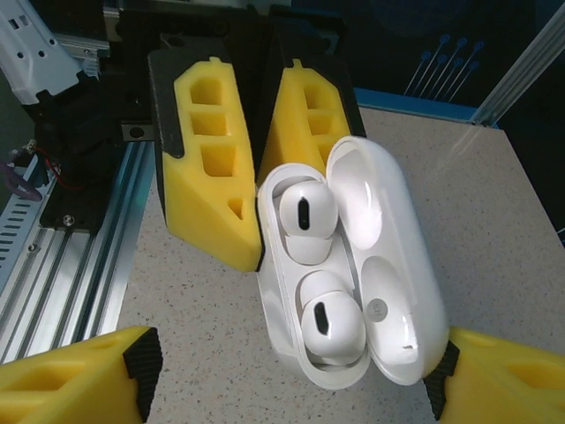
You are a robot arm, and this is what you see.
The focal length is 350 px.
**Looking at this image, would you say the white earbud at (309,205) sits more than 82mm from the gripper's fingertips in a direct line?**
no

**In this image, should the gripper shift left or right to widen the gap between itself and the white charging case at (380,252)?**
left

